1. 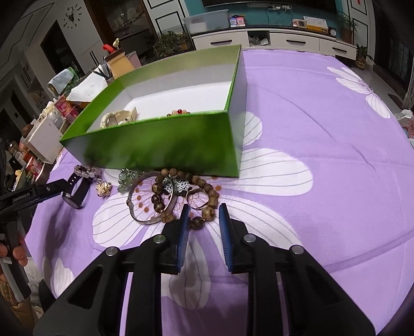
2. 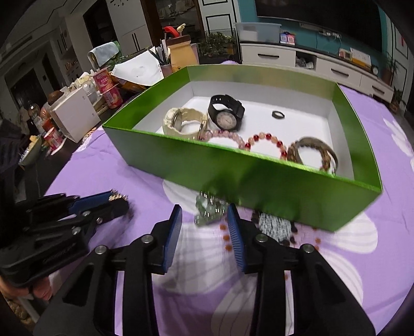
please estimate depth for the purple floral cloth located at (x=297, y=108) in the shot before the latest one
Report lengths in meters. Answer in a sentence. The purple floral cloth located at (x=297, y=108) in the shot before the latest one has a depth from the camera of 0.183 m.
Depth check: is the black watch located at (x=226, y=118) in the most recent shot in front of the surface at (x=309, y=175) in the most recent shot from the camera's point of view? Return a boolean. false
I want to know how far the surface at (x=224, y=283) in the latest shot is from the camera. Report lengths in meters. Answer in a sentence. The surface at (x=224, y=283) in the latest shot lies at roughly 0.104 m from the camera.
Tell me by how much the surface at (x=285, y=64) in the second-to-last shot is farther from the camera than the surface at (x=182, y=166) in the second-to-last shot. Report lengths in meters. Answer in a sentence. The depth of the surface at (x=285, y=64) in the second-to-last shot exceeds that of the surface at (x=182, y=166) in the second-to-last shot by 0.123 m.
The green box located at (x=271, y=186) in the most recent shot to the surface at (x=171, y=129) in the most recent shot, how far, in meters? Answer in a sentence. The real-world distance between the green box located at (x=271, y=186) in the most recent shot and the surface at (x=171, y=129) in the most recent shot is approximately 0.142 m.
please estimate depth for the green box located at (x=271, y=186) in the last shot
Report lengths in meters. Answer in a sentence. The camera sees the green box located at (x=271, y=186) in the last shot at a depth of 0.102 m.
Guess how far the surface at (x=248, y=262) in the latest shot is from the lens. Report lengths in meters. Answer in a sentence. The estimated depth of the surface at (x=248, y=262) in the latest shot from the camera is 0.063 m.
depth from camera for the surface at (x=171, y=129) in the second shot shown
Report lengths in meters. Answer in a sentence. The camera is separated from the surface at (x=171, y=129) in the second shot shown by 0.194 m.
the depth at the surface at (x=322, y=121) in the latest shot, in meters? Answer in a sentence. The distance from the camera to the surface at (x=322, y=121) in the latest shot is 0.204 m.
